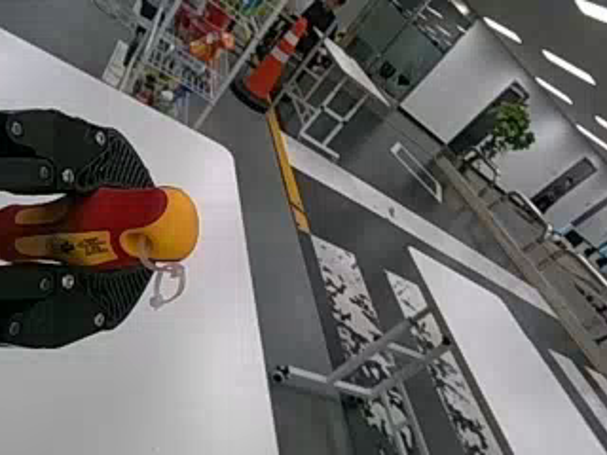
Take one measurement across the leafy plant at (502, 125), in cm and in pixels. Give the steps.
Physical size ≈ 77.5 cm
Edge pixels: (498, 105), (509, 150)
Size in pixels = sqrt((509 - 498)^2 + (150 - 105)^2) = 46 px
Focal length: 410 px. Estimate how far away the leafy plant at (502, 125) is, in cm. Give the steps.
Distance = focal length * physical size / size in pixels = 410 * 77.5 / 46 = 690.8 cm
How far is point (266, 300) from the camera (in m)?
1.935
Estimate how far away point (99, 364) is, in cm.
44.8
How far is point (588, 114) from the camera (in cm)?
654.0
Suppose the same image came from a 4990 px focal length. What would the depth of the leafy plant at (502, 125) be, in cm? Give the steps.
Distance = focal length * physical size / size in pixels = 4990 * 77.5 / 46 = 8407.1 cm
